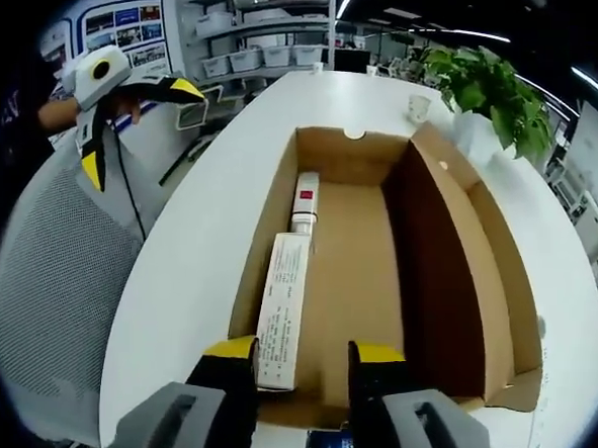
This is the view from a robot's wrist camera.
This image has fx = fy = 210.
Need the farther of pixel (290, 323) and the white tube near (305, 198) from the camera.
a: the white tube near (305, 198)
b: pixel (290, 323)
a

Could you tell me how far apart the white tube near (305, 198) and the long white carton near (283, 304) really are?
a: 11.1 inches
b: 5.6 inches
b

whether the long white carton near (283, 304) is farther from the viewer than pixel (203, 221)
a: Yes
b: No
b

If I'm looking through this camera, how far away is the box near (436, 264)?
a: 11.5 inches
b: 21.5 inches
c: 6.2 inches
c

